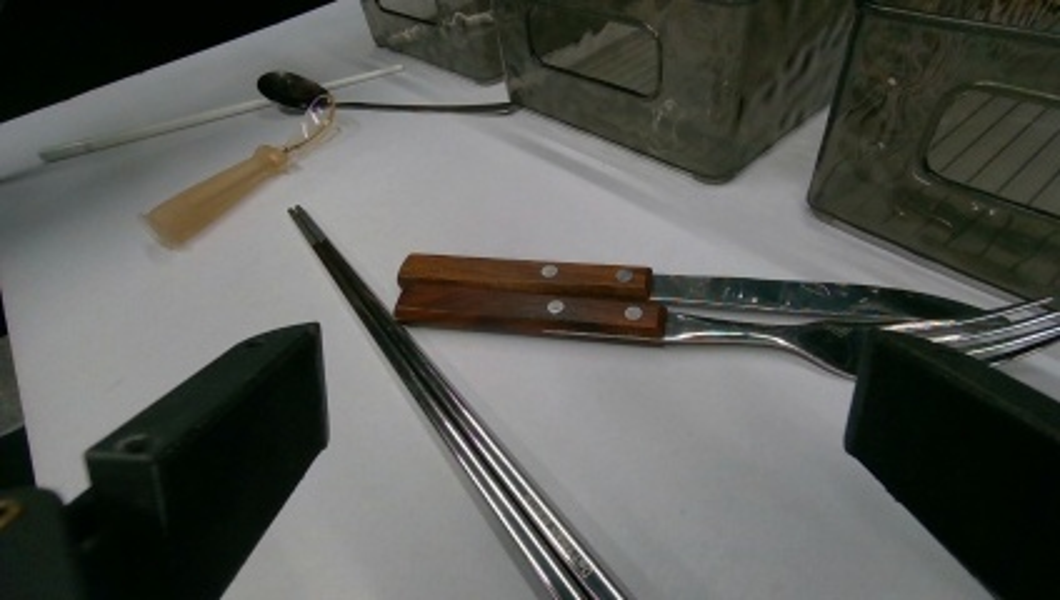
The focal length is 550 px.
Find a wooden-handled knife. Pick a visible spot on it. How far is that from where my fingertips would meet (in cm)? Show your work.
Where the fingertips would meet: pixel (572, 331), depth ≈ 11.2 cm
Wooden-handled knife: pixel (526, 273), depth ≈ 20.0 cm
Forward = object depth - fingertip depth = 20.0 - 11.2 = 8.8 cm
Right of the fingertips ≈ -1.0 cm
Down from the fingertips ≈ -1.6 cm
Distance = √(forward² + right² + down²) = √(8.8² + (-1.0)² + (-1.6)²) = 9.0 cm
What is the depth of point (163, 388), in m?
0.204
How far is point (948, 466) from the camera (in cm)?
7.1
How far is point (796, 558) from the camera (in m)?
0.130
